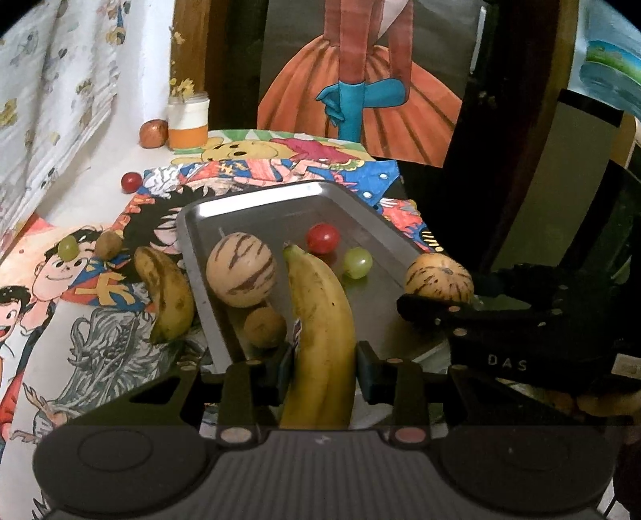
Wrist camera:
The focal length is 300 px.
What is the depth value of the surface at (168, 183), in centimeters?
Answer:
35.7 cm
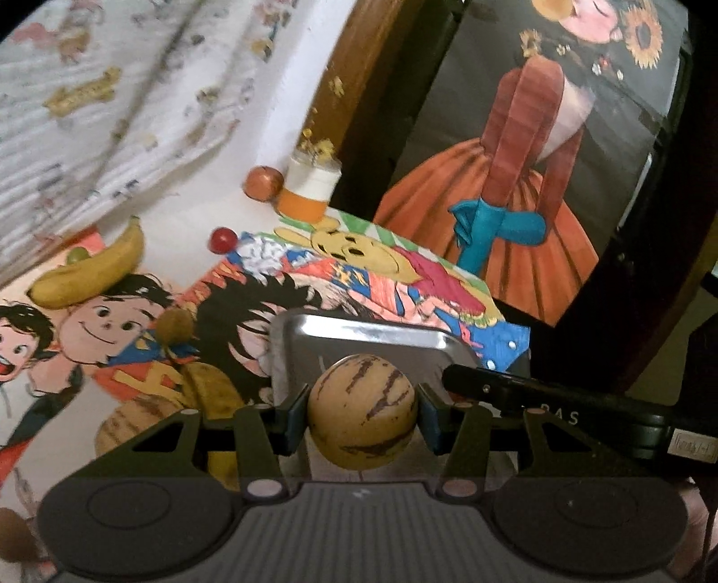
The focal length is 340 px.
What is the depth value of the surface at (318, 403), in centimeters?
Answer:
12.7 cm
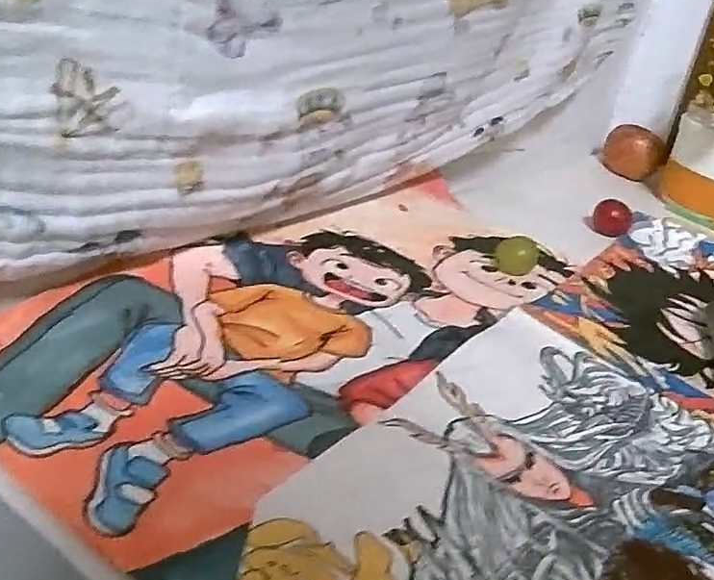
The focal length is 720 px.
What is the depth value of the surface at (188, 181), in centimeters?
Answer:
31.1 cm
